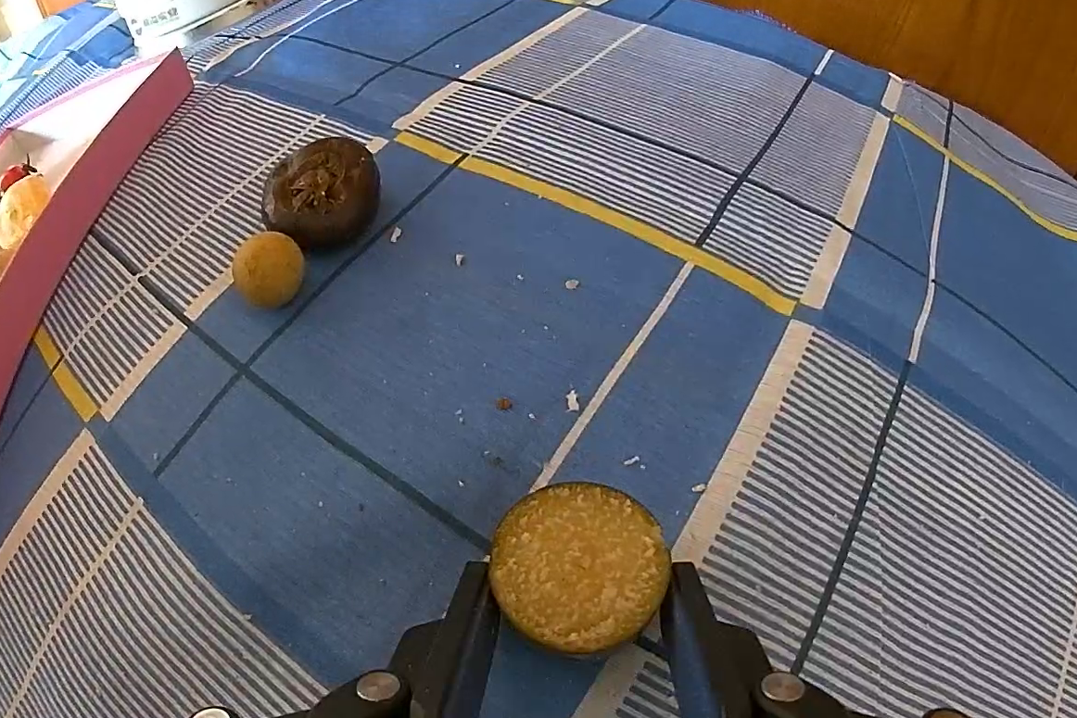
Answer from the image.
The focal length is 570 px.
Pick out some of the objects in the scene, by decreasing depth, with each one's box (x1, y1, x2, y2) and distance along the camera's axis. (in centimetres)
dark brown round pastry: [262, 137, 380, 249]; 15.4 cm
small brown ball: [232, 231, 305, 309]; 14.6 cm
yellow round candy: [488, 482, 671, 653]; 10.6 cm

